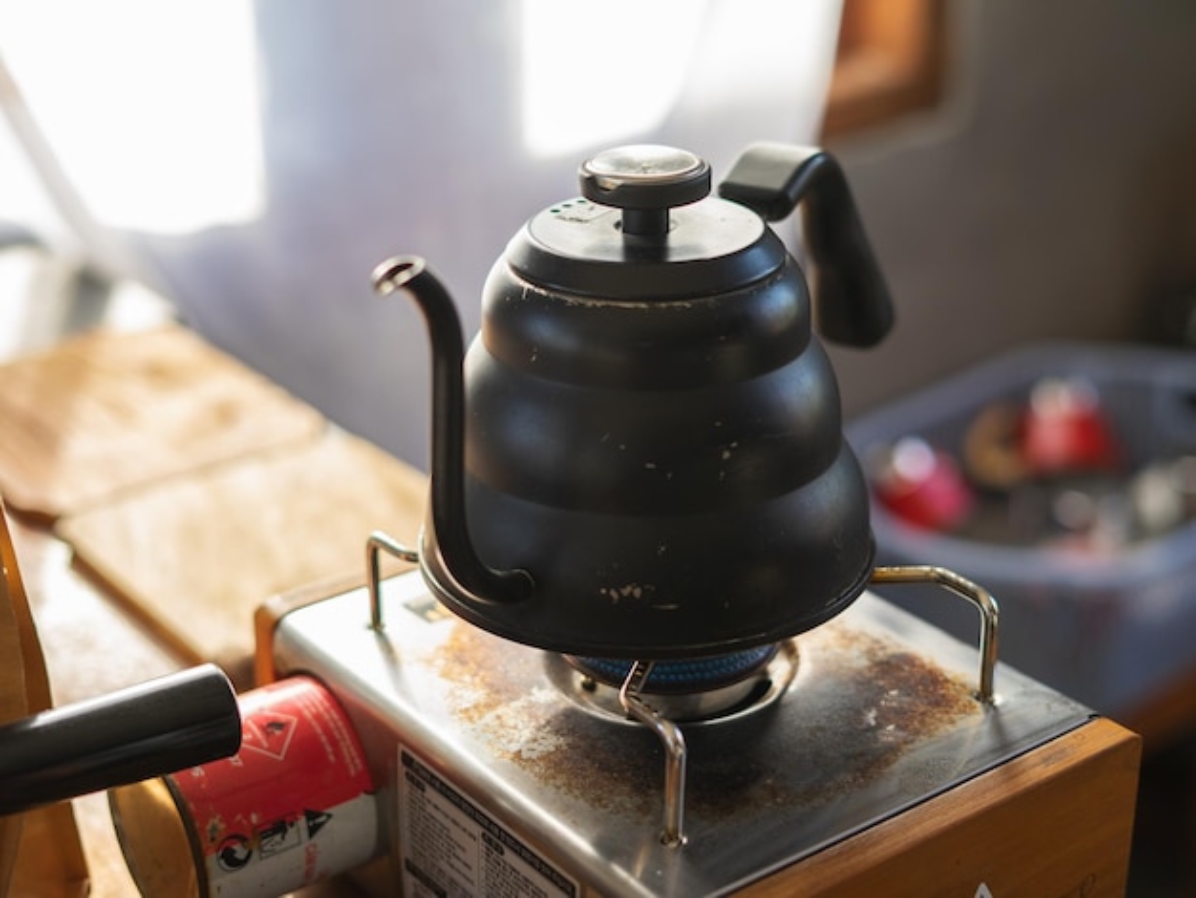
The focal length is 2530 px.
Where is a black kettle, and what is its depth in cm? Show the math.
Position in the image: (654, 411)
Endpoints: (562, 648), (761, 144)
Size in pixels = √((761 - 562)² + (648 - 144)²) = 542 px
Real size ≈ 18.8 cm
Distance = focal length × real size / size in pixels = 2530 × 18.8 / 542 = 87.8 cm
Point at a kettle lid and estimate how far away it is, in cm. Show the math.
Position in the image: (646, 232)
Endpoints: (511, 241), (774, 234)
Size in pixels = √((774 - 511)² + (241 - 234)²) = 263 px
Real size ≈ 9.2 cm
Distance = focal length × real size / size in pixels = 2530 × 9.2 / 263 = 88.5 cm
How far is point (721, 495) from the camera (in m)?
0.871
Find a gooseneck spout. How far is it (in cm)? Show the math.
Position in the image: (449, 436)
Endpoints: (411, 256), (484, 600)
Size in pixels = √((484 - 411)² + (600 - 256)²) = 352 px
Real size ≈ 11.9 cm
Distance = focal length × real size / size in pixels = 2530 × 11.9 / 352 = 85.5 cm
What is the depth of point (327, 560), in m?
1.269
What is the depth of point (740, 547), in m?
0.874
